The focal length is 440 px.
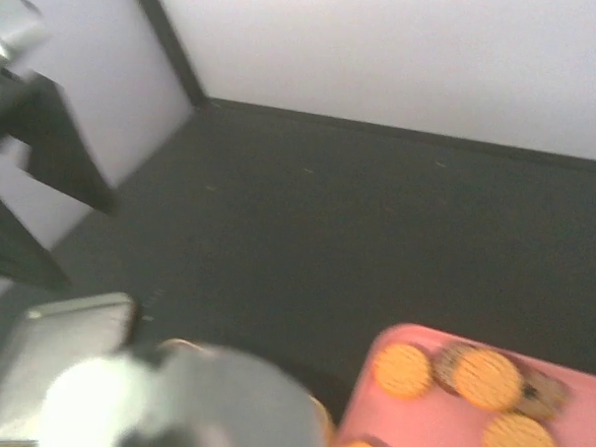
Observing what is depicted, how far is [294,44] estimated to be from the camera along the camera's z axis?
65.3 centimetres

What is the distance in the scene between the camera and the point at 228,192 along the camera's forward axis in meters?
0.646

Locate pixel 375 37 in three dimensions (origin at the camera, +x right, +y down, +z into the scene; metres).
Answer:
(0.096, -0.235, 0.567)

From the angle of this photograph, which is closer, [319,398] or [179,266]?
[319,398]

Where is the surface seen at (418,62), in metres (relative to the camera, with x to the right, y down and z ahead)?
(0.147, -0.199, 0.560)

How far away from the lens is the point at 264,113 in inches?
30.11

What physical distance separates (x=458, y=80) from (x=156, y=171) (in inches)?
19.09

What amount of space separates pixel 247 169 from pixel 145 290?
23.8 cm

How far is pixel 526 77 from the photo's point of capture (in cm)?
49.9

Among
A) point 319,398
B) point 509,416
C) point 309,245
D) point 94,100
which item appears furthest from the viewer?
point 94,100

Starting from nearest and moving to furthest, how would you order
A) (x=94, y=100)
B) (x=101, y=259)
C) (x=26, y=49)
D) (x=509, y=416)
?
1. (x=26, y=49)
2. (x=509, y=416)
3. (x=101, y=259)
4. (x=94, y=100)

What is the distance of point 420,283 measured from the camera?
460 millimetres

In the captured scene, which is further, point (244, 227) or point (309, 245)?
point (244, 227)

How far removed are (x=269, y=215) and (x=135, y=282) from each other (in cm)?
20.2

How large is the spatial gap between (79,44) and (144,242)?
1.183 feet

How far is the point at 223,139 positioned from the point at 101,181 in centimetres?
47.4

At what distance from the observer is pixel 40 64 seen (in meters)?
0.656

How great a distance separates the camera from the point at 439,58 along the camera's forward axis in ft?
1.773

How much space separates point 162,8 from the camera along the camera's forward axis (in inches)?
30.20

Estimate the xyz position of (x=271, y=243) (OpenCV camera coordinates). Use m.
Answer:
(-0.035, 0.025, 0.555)

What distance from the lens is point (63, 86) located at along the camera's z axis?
2.271ft

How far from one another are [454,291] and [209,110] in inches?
22.70

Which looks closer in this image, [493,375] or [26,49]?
[26,49]
